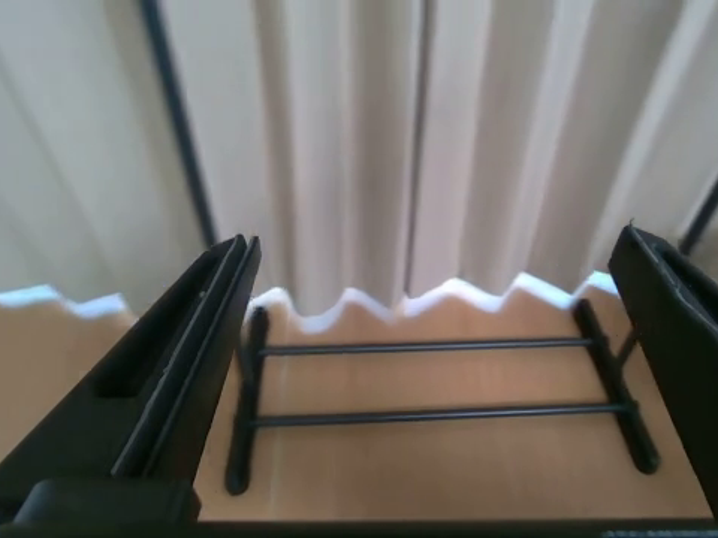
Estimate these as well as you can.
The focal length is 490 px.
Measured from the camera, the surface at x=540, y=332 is 1.126 metres away.
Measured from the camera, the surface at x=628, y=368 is 1.039 metres away.
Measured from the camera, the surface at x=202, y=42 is 0.772 metres away.
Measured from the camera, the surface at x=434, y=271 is 1.145 metres away.
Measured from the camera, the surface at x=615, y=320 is 1.149 metres away.
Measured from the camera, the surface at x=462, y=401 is 1.001 metres away.
